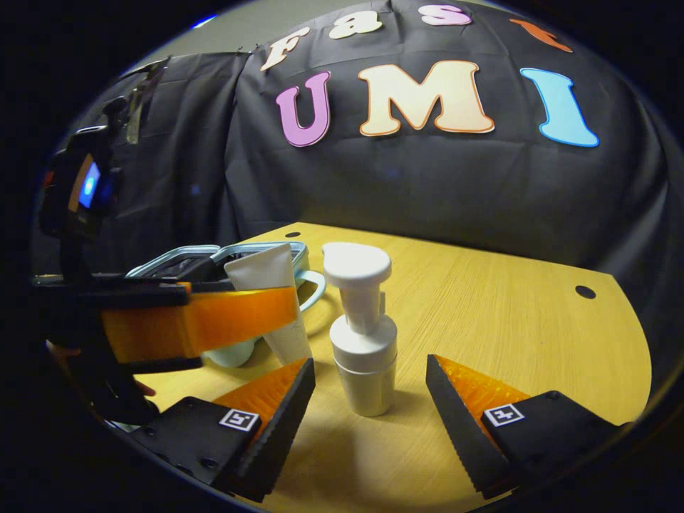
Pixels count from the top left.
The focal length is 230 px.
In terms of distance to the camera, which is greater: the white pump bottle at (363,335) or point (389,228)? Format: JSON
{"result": "point (389,228)"}
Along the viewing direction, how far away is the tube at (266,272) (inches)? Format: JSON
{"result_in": 7.1}
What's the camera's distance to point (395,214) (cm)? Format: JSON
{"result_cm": 65.0}
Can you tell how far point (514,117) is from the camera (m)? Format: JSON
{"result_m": 0.337}
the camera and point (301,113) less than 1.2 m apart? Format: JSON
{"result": true}
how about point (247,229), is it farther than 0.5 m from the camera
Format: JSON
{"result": true}
